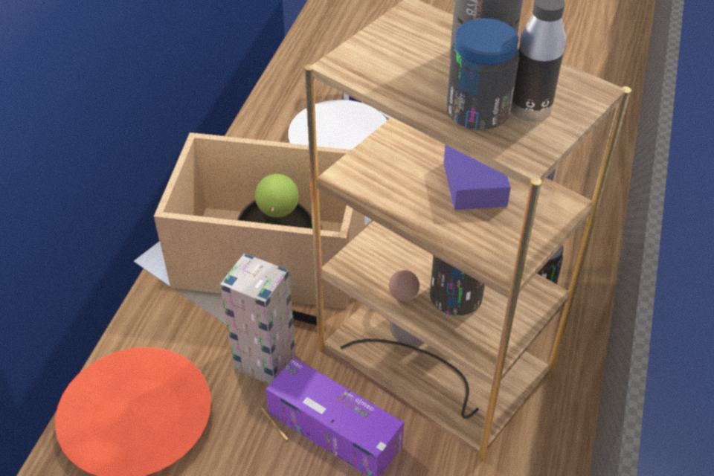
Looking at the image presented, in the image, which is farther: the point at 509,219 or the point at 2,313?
the point at 2,313

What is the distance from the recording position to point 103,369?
139.9 cm

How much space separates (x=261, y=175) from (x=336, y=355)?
353mm

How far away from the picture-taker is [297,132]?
1778 mm

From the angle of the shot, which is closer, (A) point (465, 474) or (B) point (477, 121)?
(B) point (477, 121)

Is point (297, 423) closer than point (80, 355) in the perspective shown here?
Yes

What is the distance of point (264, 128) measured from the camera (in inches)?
71.43

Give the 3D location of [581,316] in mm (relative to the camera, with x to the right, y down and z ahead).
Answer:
(367, 128, 1491)

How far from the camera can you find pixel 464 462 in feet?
4.292

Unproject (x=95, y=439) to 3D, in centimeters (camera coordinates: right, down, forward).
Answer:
(-38.0, 29.3, 132.9)

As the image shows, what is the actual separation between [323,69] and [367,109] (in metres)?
0.780

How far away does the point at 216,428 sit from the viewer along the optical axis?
1.346 meters

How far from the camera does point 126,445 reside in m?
1.322

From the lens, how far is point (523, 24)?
2.062 m

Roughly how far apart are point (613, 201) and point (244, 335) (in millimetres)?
750

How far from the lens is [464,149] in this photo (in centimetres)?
96.0

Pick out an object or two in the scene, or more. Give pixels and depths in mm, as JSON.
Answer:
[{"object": "box", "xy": [259, 317], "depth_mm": 1282}, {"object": "jar", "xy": [482, 74], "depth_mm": 912}]

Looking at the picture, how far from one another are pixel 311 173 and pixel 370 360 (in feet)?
1.245
